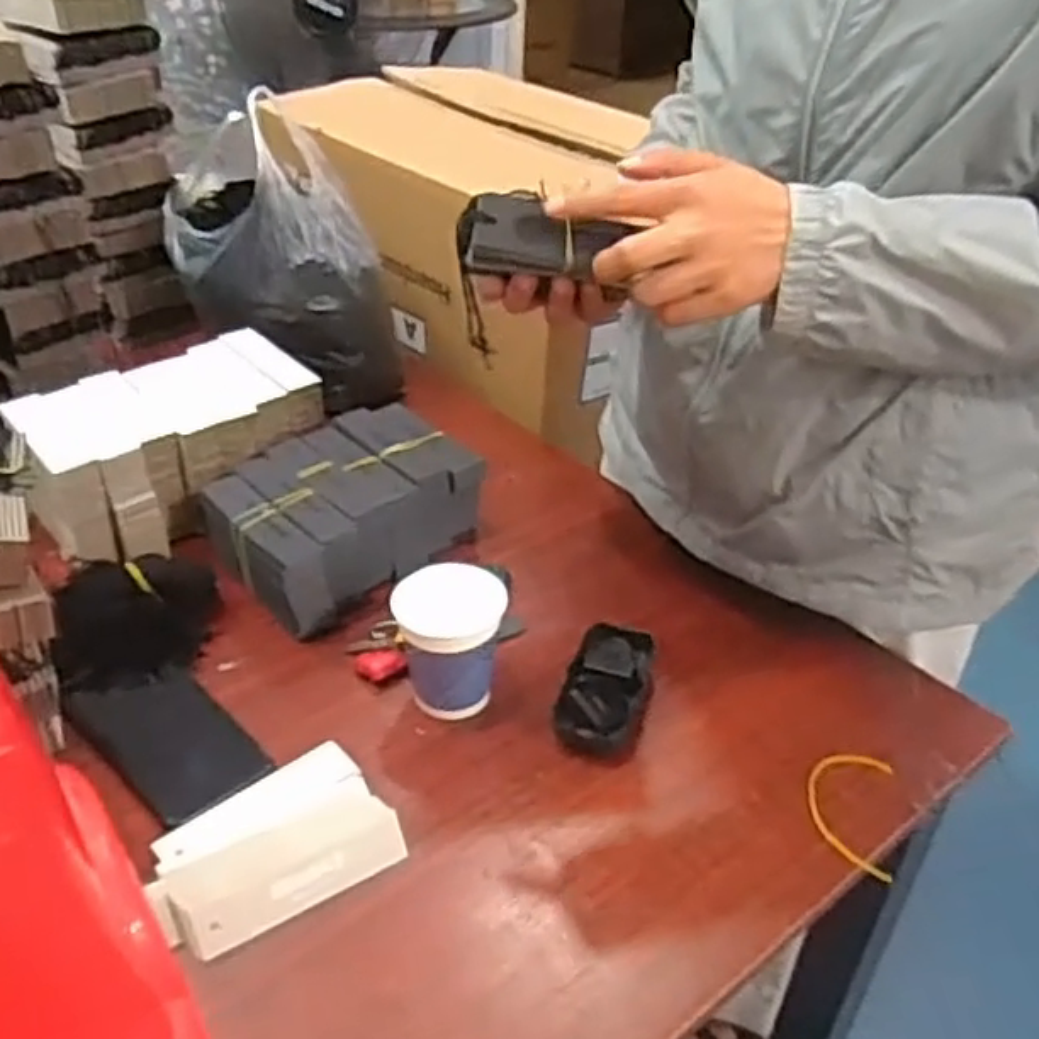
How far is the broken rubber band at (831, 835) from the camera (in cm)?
67.3
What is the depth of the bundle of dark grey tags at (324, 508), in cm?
86.5
